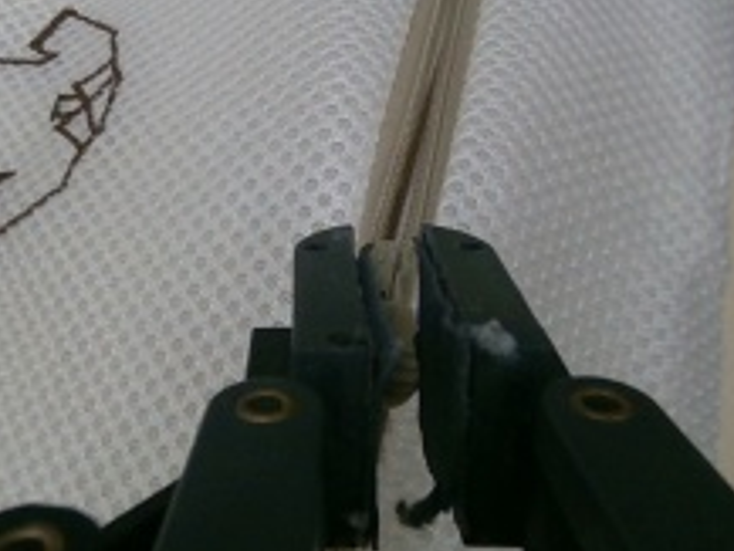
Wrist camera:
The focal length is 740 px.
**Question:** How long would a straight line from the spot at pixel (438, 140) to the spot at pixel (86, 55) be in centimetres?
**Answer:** Looks like 9.1 cm.

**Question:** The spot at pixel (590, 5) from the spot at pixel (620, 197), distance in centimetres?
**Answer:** Close to 5.1 cm.

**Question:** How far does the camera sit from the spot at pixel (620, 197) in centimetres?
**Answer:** Roughly 16.7 cm from the viewpoint.

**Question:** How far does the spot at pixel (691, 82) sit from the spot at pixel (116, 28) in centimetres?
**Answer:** The distance is about 14.4 cm.

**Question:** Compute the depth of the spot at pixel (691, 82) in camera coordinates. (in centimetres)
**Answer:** 18.0 cm or so.

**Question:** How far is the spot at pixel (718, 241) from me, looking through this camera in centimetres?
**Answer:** Close to 16.8 cm.

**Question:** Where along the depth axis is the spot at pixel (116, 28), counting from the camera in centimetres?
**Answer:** Depth: 18.2 cm.

